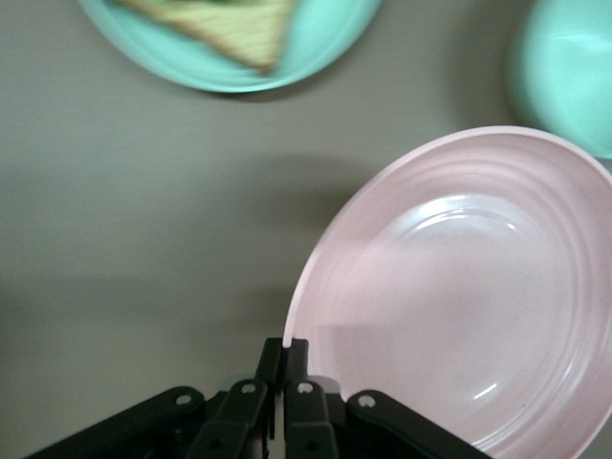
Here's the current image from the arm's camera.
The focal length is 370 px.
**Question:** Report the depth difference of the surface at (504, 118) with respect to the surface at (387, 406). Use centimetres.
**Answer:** ~17.7 cm.

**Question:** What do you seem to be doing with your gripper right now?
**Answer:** You seem to be gripping the rim of a pink dish, either to pick it up or to set it down.

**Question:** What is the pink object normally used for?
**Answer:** It is normally used for holding or serving food.

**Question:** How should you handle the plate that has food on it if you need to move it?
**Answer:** Keep it level and move it slowly so the food doesn't slide off.

